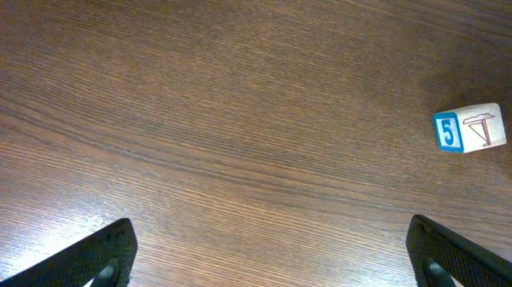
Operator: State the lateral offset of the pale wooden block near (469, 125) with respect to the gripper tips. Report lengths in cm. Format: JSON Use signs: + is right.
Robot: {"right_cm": 13.8}
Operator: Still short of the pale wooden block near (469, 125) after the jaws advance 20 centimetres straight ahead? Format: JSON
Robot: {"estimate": false}
